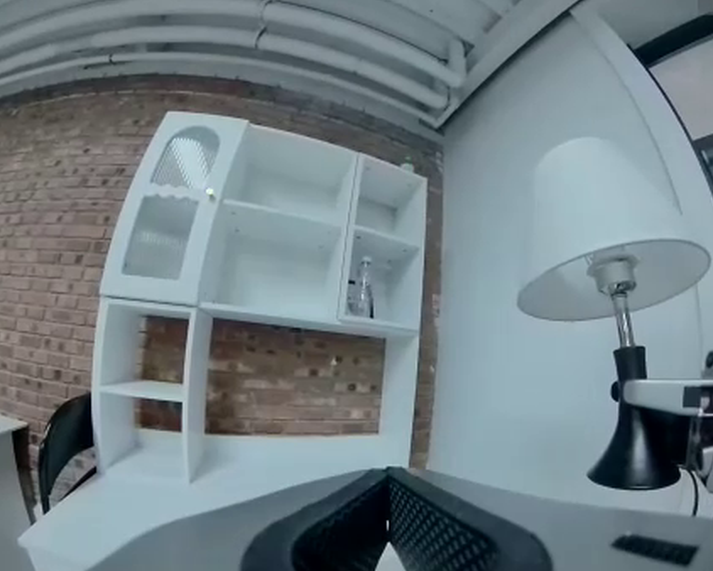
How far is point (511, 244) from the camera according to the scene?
0.929m

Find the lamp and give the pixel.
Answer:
[612,249]

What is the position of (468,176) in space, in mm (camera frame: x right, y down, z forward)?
(571, -590, 1256)

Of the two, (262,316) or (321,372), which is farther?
(321,372)

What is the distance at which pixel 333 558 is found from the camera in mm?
51

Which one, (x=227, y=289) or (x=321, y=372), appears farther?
(x=321, y=372)

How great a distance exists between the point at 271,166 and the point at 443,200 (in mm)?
935

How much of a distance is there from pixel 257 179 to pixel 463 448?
142.5cm

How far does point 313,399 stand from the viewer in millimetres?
967

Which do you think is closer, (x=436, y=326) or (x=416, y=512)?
(x=416, y=512)

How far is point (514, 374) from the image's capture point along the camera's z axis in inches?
30.51

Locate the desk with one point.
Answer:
(157,499)

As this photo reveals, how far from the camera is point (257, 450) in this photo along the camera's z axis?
77.8cm

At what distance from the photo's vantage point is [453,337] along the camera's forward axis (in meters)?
1.126

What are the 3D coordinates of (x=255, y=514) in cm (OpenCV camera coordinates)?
(-3.3, 6.8, 5.7)

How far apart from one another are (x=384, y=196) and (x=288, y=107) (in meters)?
0.752

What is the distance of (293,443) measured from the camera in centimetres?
82.2

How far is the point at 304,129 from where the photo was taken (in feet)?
4.113

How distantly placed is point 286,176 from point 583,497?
154.7 centimetres
